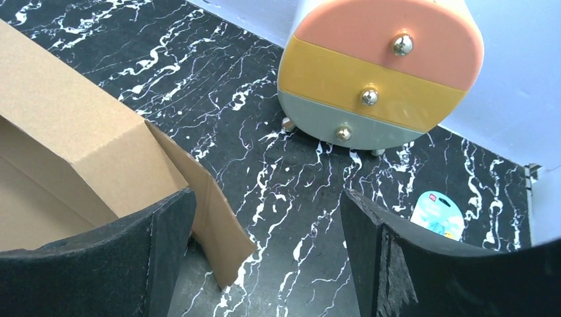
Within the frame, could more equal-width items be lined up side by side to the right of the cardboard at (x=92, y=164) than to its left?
yes

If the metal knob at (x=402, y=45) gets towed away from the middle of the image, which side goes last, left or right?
left

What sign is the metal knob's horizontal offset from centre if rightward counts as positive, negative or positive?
positive

